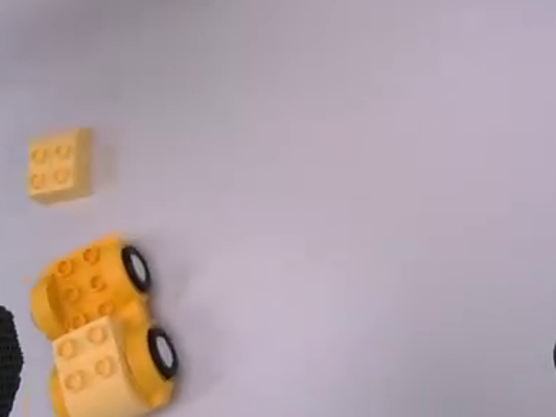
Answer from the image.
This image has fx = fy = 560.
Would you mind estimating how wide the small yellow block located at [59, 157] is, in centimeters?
Approx. 3.7 centimeters.

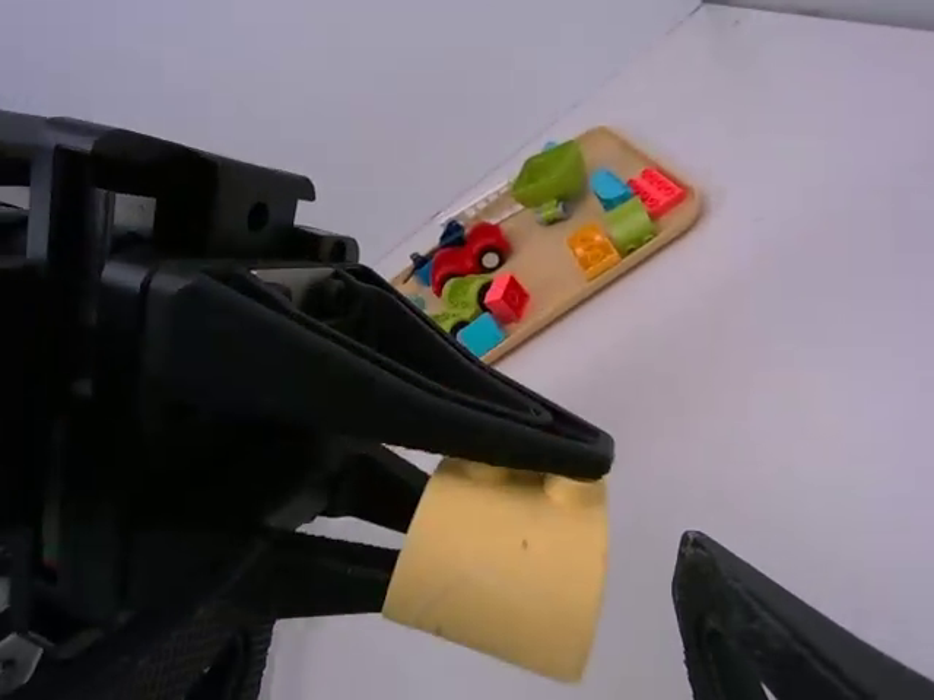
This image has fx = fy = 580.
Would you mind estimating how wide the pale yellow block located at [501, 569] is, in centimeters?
Approx. 3.1 centimeters.

